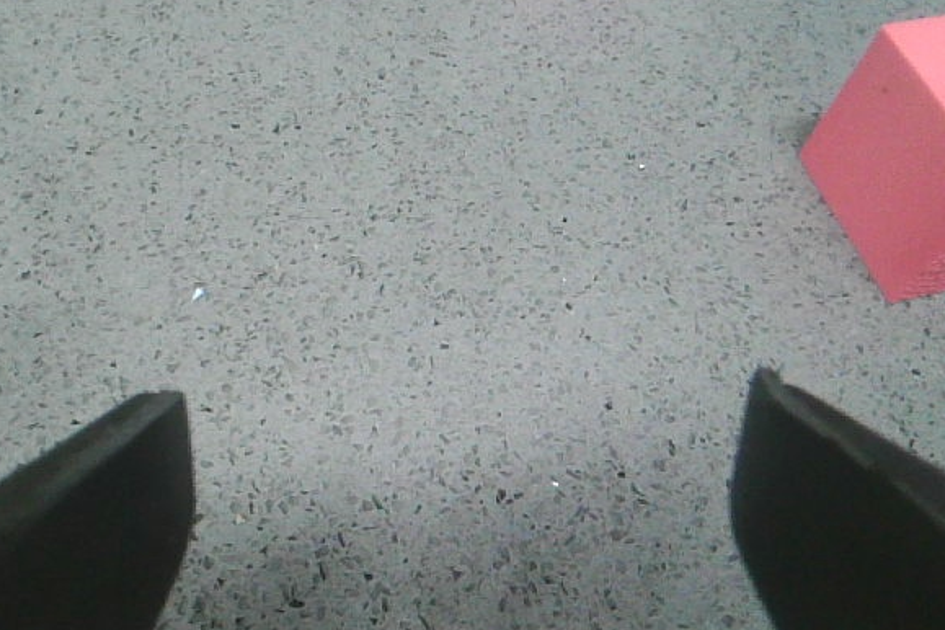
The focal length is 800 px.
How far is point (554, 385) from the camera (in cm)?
22.9
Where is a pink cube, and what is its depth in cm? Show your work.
Pixel: (895, 152)
Opposite edges: (892, 23), (892, 301)
Span in pixels = 301 - 23 = 278 px
True span: about 8.3 cm
Depth = focal length * true span / span in pixels = 800 * 8.3 / 278 = 23.9 cm
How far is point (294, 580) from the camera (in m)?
0.196
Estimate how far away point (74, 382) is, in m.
0.220
